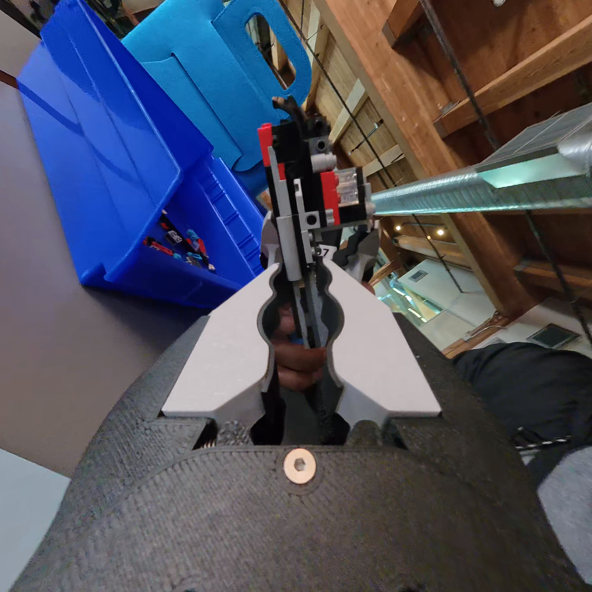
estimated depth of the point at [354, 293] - 10.5 cm
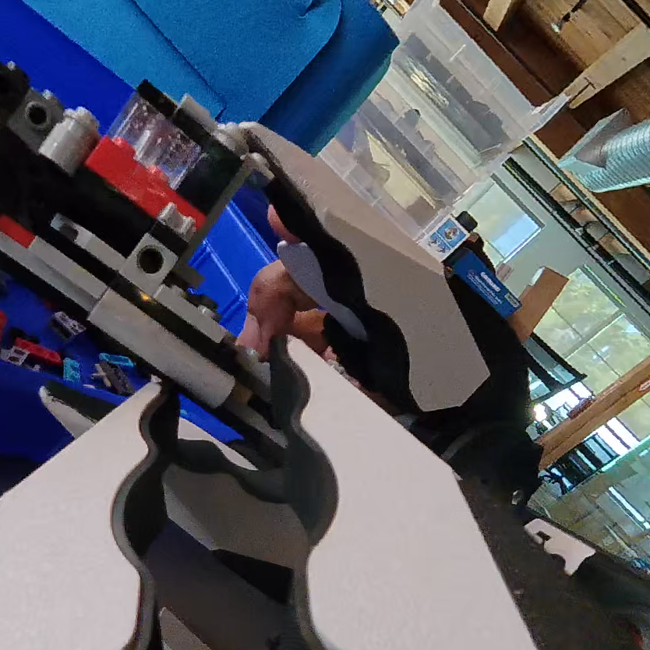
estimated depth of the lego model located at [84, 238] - 12.1 cm
